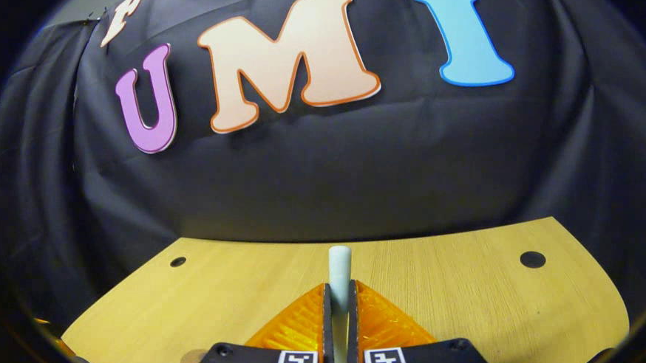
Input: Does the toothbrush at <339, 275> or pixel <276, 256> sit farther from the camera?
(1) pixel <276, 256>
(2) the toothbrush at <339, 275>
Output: (1)
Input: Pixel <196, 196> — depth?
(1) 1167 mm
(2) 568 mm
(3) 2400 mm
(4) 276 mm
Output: (2)
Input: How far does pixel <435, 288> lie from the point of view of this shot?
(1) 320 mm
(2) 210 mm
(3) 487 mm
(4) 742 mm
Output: (1)
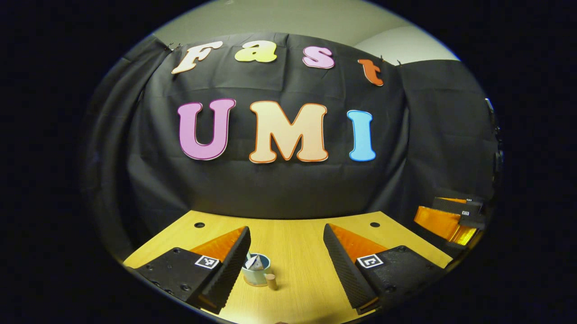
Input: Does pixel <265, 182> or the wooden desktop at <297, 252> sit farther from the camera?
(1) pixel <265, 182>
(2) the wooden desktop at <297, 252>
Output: (1)
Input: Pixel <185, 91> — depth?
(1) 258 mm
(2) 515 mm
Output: (2)
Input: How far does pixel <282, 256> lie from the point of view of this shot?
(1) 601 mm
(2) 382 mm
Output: (2)
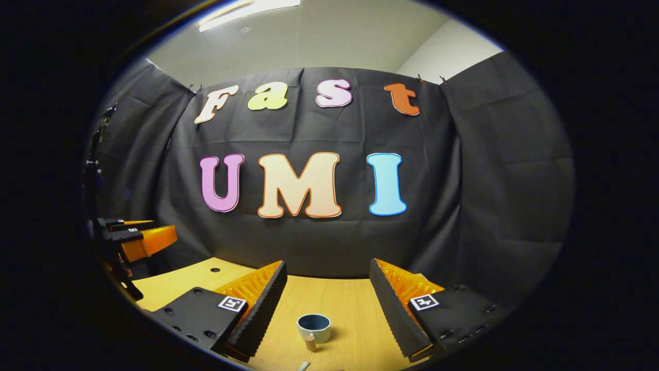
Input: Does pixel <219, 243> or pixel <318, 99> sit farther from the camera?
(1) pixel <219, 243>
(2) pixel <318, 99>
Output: (2)
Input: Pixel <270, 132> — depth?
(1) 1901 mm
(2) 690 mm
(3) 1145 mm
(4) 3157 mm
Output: (2)
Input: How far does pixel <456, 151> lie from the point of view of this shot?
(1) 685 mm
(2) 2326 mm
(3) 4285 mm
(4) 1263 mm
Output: (1)
